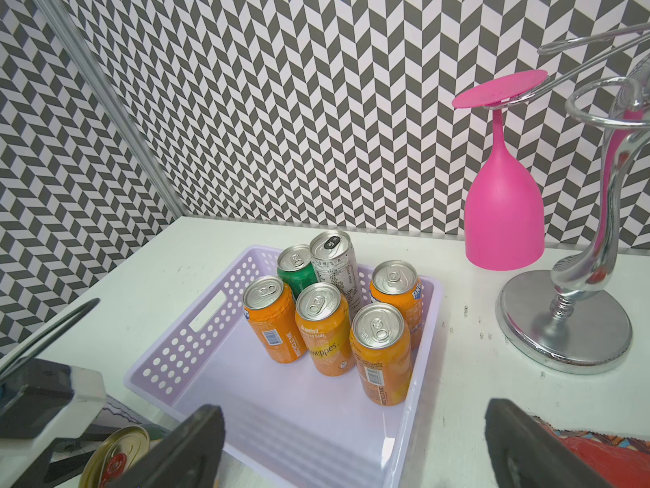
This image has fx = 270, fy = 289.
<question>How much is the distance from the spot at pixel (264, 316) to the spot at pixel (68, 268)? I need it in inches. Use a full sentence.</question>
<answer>The vector from the spot at pixel (264, 316) to the spot at pixel (68, 268) has a length of 24.0 in.</answer>
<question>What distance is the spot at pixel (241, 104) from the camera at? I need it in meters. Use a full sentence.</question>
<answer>The spot at pixel (241, 104) lies at roughly 0.550 m from the camera.</answer>
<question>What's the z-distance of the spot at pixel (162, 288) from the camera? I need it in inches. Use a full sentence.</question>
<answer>Seen from the camera, the spot at pixel (162, 288) lies at a depth of 22.6 in.</answer>
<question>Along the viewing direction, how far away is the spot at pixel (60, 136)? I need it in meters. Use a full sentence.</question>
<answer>In this image, the depth of the spot at pixel (60, 136) is roughly 0.623 m.</answer>
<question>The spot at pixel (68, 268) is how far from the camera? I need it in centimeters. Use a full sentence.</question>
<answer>Measured from the camera, the spot at pixel (68, 268) is 64.7 cm away.</answer>
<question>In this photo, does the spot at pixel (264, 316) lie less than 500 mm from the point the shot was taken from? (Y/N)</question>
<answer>Y.</answer>
